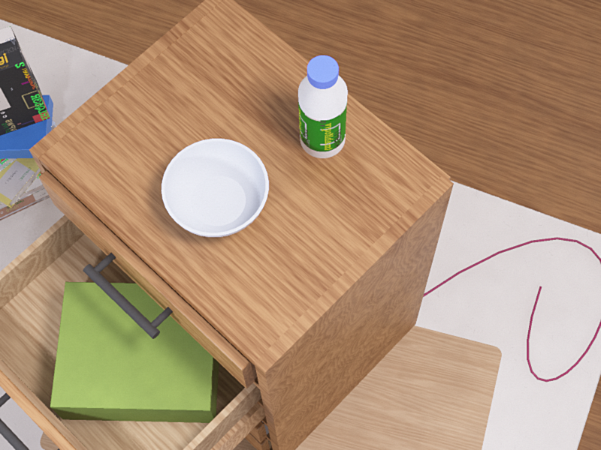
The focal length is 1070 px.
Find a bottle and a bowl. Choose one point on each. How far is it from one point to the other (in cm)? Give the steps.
Bottle: pixel (322, 108), depth ≈ 105.0 cm
Bowl: pixel (215, 187), depth ≈ 113.0 cm
Gap across the image ≈ 13.5 cm
Depth gap = 113.0 − 105.0 = 8.0 cm
Distance = √(gap across the image² + depth gap²) = √(13.5² + 8.0²) = 15.7 cm
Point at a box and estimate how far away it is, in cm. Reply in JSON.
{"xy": [128, 362], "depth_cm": 118.7}
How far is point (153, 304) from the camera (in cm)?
121.3
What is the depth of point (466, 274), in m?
1.611
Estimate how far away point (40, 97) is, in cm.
158.9
